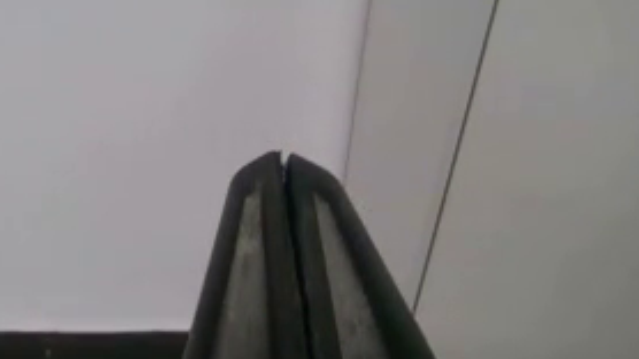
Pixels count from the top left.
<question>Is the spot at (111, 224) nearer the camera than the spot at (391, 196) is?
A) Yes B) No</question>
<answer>B</answer>
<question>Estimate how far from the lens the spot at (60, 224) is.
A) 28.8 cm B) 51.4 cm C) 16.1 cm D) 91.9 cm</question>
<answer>D</answer>
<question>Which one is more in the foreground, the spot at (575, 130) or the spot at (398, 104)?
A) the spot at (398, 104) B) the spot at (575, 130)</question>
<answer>B</answer>
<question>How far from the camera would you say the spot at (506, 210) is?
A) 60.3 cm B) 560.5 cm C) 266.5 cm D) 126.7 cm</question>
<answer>A</answer>
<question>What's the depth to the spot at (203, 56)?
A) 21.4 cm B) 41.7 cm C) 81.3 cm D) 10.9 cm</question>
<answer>C</answer>
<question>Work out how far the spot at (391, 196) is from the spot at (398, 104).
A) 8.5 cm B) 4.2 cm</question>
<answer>A</answer>
